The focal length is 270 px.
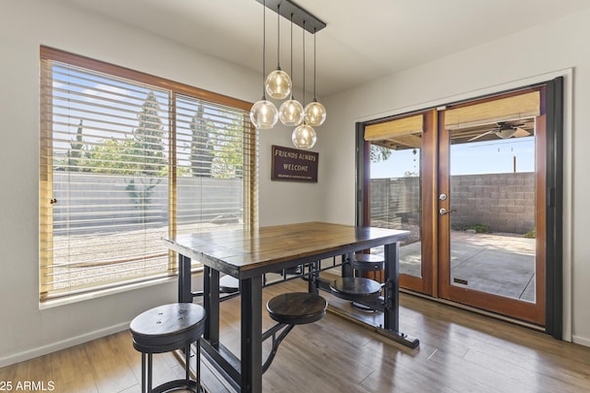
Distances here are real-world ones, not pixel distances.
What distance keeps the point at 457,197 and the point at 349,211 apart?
1.34 m

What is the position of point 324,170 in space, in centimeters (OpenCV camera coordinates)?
(45, -39, 409)

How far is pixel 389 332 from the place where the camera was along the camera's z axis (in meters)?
2.16

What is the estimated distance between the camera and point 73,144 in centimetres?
212

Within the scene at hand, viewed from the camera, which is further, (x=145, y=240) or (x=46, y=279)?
(x=145, y=240)

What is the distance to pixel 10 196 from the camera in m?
1.86

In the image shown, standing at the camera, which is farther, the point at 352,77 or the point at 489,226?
the point at 352,77

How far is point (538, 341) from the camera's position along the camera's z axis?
2.13 m

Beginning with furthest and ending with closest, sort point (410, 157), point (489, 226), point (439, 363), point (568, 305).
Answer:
1. point (410, 157)
2. point (489, 226)
3. point (568, 305)
4. point (439, 363)

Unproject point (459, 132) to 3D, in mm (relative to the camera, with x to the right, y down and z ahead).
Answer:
(1710, -665, 2816)

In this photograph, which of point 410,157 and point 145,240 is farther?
point 410,157

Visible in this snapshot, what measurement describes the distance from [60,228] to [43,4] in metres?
1.64

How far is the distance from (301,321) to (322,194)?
8.98 feet

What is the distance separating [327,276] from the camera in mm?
3774

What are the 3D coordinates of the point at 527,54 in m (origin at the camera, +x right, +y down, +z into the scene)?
(2.02, -1.23, 2.36)

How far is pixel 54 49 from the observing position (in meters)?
2.03

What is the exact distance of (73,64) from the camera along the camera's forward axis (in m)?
2.11

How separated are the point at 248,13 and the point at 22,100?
174 cm

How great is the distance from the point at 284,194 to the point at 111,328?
7.32 ft

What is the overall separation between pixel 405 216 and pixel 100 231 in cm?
310

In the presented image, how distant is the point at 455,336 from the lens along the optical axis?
220 centimetres

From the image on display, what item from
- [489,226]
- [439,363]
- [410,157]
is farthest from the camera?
[410,157]

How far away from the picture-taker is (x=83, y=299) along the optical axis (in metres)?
2.10
